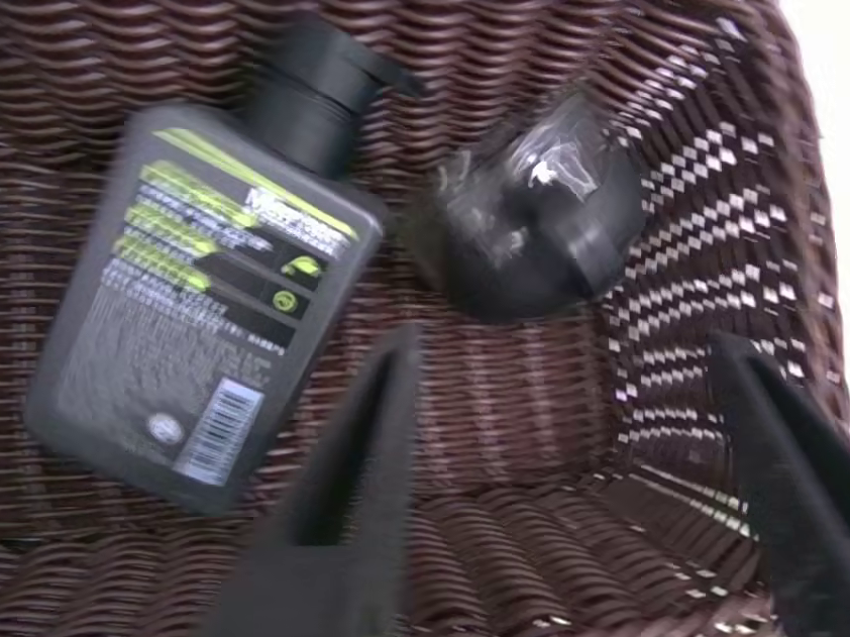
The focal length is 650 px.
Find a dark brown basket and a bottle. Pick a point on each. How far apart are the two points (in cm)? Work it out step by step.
Dark brown basket: at (42, 576), depth ~ 18.8 cm
Bottle: at (141, 425), depth ~ 17.4 cm
Offset in the image plane ~ 5.9 cm
Depth offset = 18.8 - 17.4 = 1.4 cm
Total distance = sqrt(offset in the image plane**2 + depth offset**2) = sqrt(5.9**2 + 1.4**2) = 6.1 cm
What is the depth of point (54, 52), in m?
0.182
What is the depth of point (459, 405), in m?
0.249
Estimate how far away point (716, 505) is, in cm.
20.9
